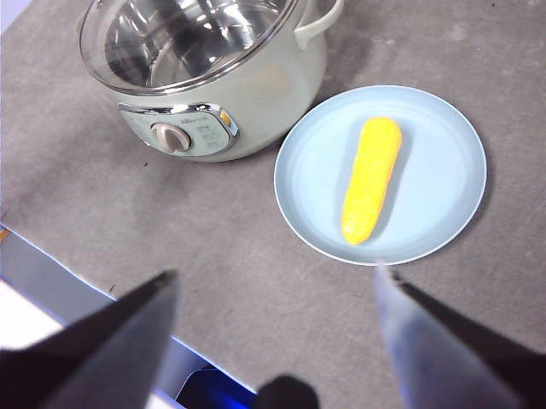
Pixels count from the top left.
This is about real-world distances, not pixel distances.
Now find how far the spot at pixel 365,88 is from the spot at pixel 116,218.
About 32.6 cm.

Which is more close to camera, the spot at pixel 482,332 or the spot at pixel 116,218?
The spot at pixel 482,332.

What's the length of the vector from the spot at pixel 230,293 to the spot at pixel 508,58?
About 38.6 cm.

